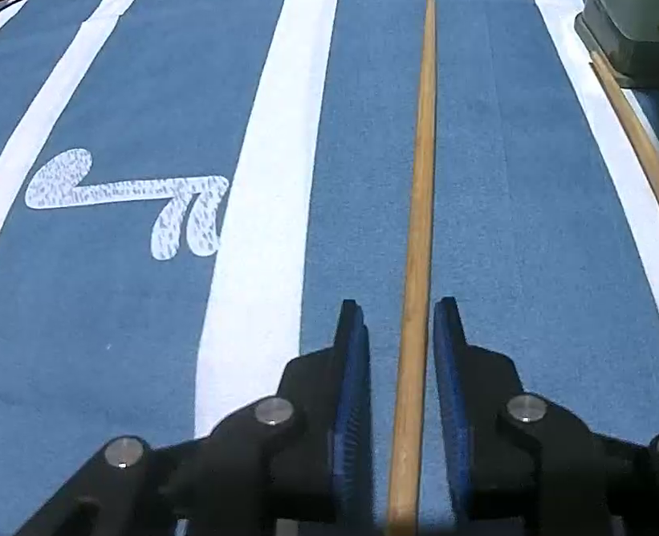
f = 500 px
Operator: Report the depth value at point <360, 106>.
Robot: Point <360, 106> appears at a camera distance of 17.8 centimetres.
Operator: which is nearer, point <112, 298> or point <518, 67>
Robot: Comparing point <112, 298> with point <518, 67>, the nearer to the camera is point <112, 298>.
Operator: Next: point <473, 356> or point <39, 456>, which is closer to the camera?
Robot: Looking at point <473, 356> and point <39, 456>, what sits nearer the lens is point <473, 356>.
